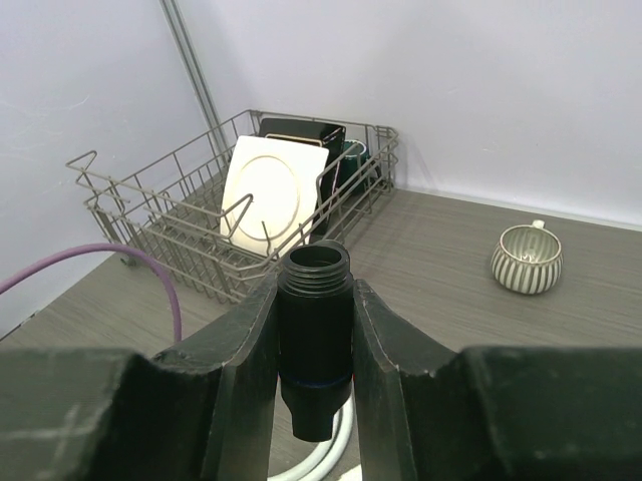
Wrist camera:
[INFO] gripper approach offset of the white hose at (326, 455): 0.9 in
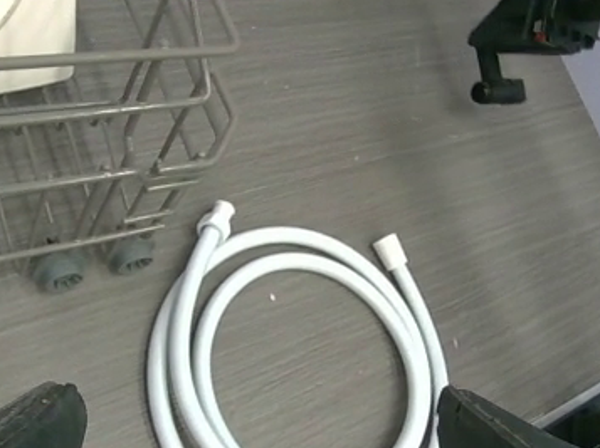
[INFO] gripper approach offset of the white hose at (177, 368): 7.1 in
